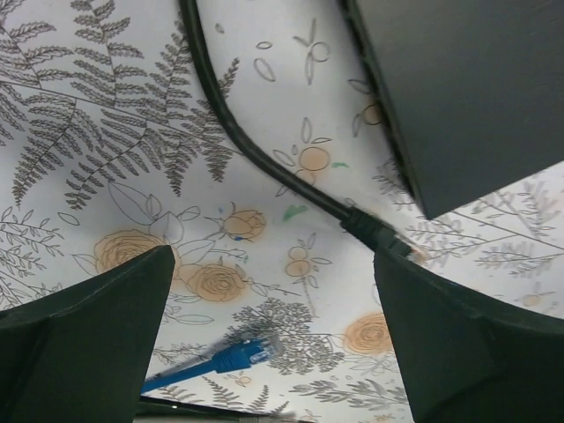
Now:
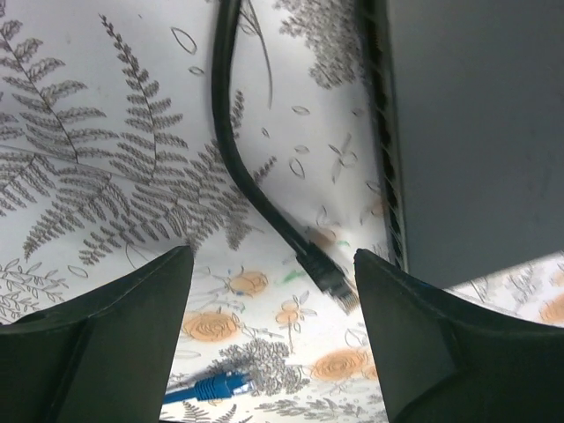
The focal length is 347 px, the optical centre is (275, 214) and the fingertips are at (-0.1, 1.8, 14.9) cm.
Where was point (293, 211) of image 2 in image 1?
[274, 129]
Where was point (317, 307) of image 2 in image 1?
[331, 255]
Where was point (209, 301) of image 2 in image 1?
[207, 250]
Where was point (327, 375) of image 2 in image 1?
[363, 347]
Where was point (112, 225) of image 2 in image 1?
[89, 160]
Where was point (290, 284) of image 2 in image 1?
[291, 224]
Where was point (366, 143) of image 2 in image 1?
[336, 28]
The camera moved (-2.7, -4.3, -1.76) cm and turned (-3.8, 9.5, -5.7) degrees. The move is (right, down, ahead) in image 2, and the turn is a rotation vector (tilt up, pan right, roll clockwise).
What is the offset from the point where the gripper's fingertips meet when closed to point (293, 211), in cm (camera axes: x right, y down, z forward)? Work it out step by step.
Match in image 1: (274, 129)
Lens distortion: small
Corrected for the turn = (274, 129) rotated by (3.8, -9.5, 5.7) degrees = (225, 100)
Disparity in y = 100 - 211 = -111 px
Pixels from centre = 100 - 214 = -114 px
Depth = (focal length × move down - pixels from centre × move ahead) / disparity = (347 × (-4.3) - (-114) × (-1.76)) / (-111) = (-1492.1 - 200.64) / (-111) = -1692.74 / (-111) = 15.2 cm
Right of the camera = (x - centre x) × depth / focal length = (293 - 275) × 15.2 / 347 = 0.8 cm
Down from the camera = (y - centre y) × depth / focal length = (211 - 214) × 15.2 / 347 = -0.1 cm
Offset = (right, down, depth) - fingertips = (0.8, -0.1, 15.2) - (-0.1, 1.8, 14.9) = (0.9, -1.9, 0.3) cm
Between the fingers? no
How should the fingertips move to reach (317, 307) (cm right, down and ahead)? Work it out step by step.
Match in image 1: (331, 255)
Lens distortion: small
Corrected for the turn = (331, 255) rotated by (3.8, -9.5, 5.7) degrees = (270, 234)
Disparity in y = 234 - 307 = -73 px
Pixels from centre = 234 - 214 = 20 px
Depth = (focal length × move down - pixels from centre × move ahead) / disparity = (347 × (-4.3) - 20 × (-1.76)) / (-73) = (-1492.1 - (-35.2)) / (-73) = -1456.9 / (-73) = 20.0 cm
Right of the camera = (x - centre x) × depth / focal length = (317 - 275) × 20.0 / 347 = 2.4 cm
Down from the camera = (y - centre y) × depth / focal length = (307 - 214) × 20.0 / 347 = 5.4 cm
Offset = (right, down, depth) - fingertips = (2.4, 5.4, 20.0) - (-0.1, 1.8, 14.9) = (2.5, 3.6, 5.1) cm
Between the fingers? no
